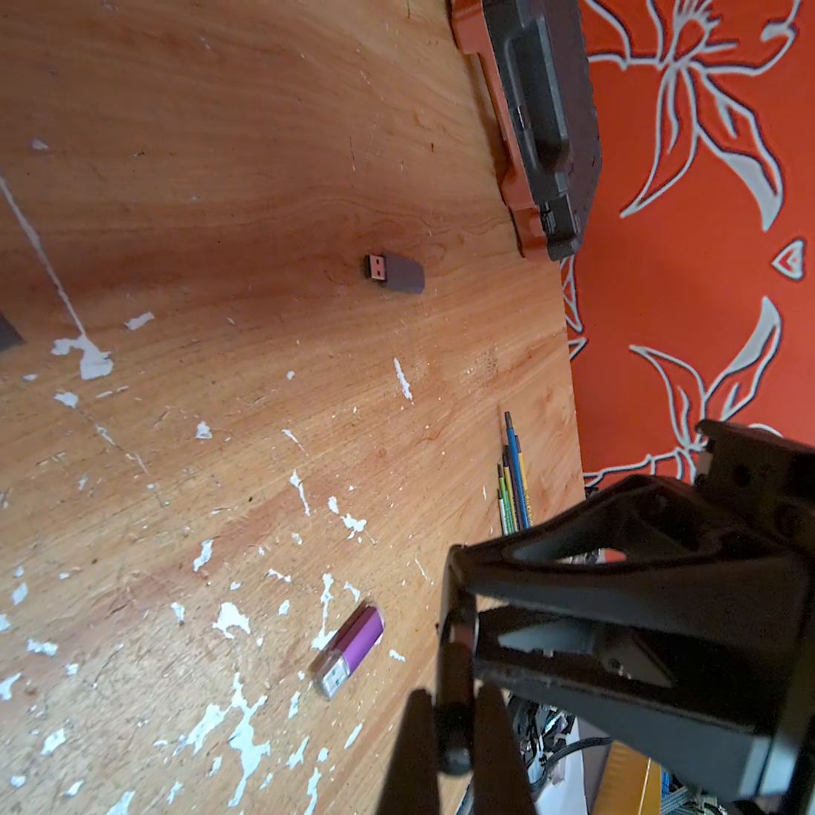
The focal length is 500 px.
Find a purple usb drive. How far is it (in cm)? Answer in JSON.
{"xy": [359, 634], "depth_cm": 26.4}
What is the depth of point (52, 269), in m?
0.151
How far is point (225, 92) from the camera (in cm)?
20.5
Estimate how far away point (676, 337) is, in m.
0.670
